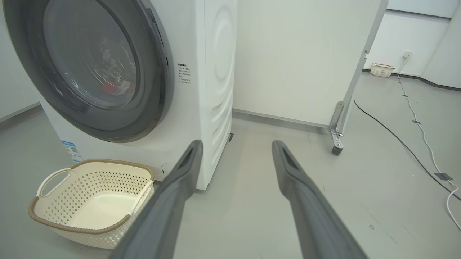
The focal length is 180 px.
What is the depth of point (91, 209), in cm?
56.4
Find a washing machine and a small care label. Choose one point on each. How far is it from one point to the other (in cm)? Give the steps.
Washing machine: pixel (127, 59), depth ≈ 44.4 cm
Small care label: pixel (183, 69), depth ≈ 40.7 cm
Difference across the image ≈ 15.7 cm
Depth difference = 44.4 - 40.7 = 3.7 cm
Distance = √(difference across the image² + depth difference²) = √(15.7² + 3.7²) = 16.1 cm
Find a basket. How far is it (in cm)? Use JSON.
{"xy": [381, 70], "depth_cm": 237.9}
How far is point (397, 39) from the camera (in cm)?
229.4
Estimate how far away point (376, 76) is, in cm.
232.1
